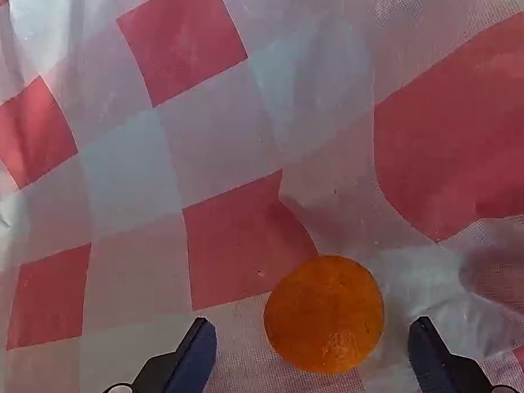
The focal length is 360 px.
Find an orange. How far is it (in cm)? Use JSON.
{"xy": [325, 312], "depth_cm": 10.3}
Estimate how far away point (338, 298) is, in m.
0.104
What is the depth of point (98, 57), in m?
0.146
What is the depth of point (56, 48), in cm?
13.4
